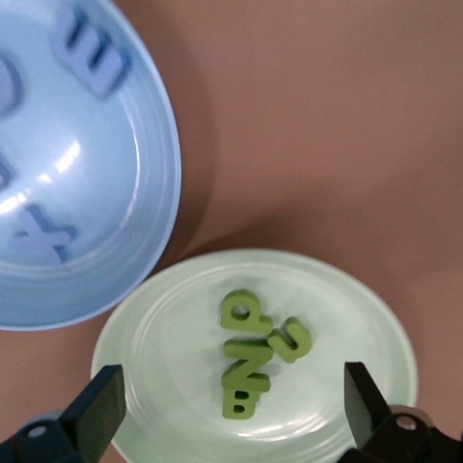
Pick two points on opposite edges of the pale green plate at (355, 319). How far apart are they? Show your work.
Real size: about 18.5 cm
Edge pixels: (94, 356), (414, 356)
Size in pixels = 414 - 94 = 320 px
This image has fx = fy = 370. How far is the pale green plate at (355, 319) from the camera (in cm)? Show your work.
Distance from the camera = focal length * real size / size in pixels = 370 * 18.5 / 320 = 21.4 cm
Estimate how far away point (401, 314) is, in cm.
23.8
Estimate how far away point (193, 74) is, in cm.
19.5
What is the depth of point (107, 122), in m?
0.197
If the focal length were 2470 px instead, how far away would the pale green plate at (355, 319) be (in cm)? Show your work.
Distance from the camera = focal length * real size / size in pixels = 2470 * 18.5 / 320 = 142.8 cm
